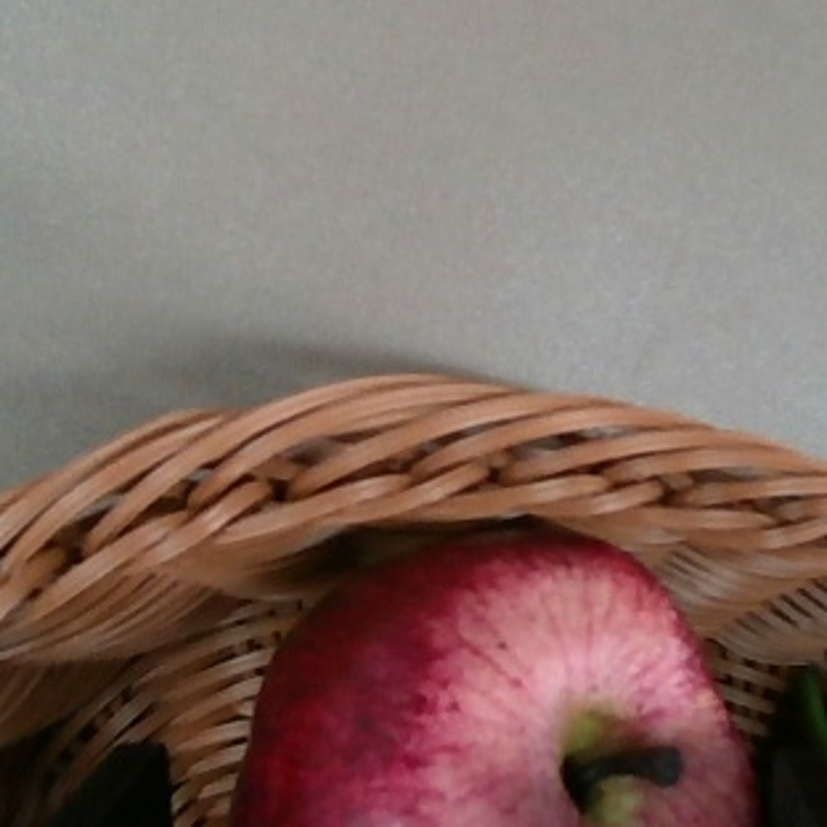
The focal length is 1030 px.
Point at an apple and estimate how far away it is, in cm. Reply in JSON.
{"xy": [489, 823], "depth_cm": 12.3}
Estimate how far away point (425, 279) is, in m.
0.198
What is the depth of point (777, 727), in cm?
21.2
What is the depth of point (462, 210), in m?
0.198
